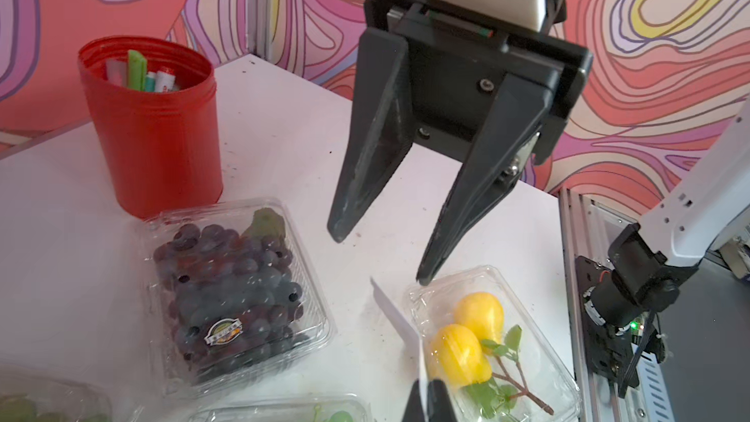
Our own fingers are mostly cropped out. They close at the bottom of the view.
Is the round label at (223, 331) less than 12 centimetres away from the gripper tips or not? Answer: No
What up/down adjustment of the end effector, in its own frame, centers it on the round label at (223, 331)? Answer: 11.5 centimetres down
